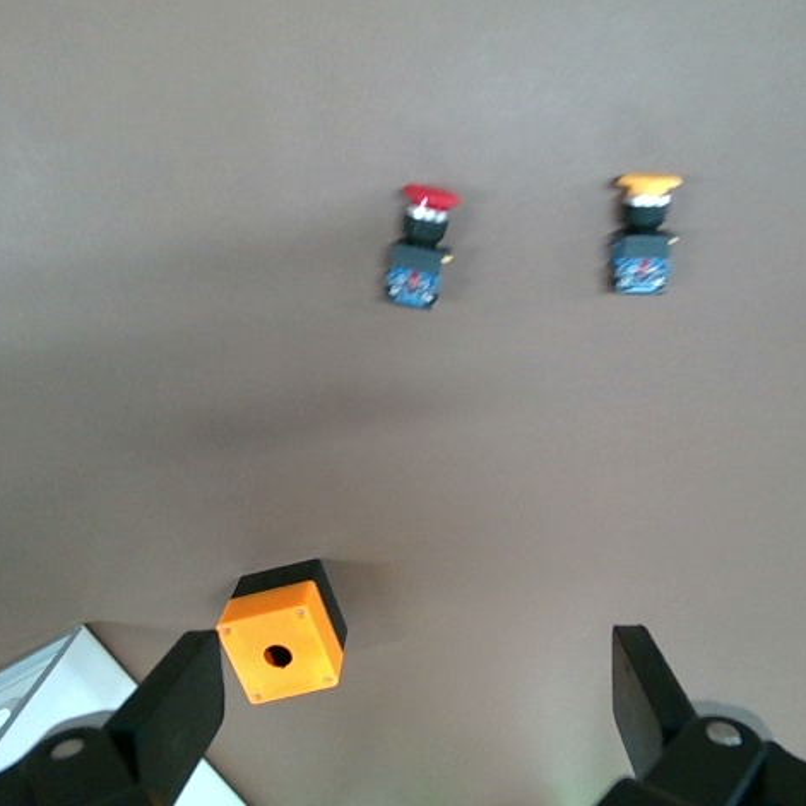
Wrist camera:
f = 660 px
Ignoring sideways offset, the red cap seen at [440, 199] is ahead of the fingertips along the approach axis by 11 inches.
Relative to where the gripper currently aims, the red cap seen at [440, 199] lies 0 inches right and 6 inches up.
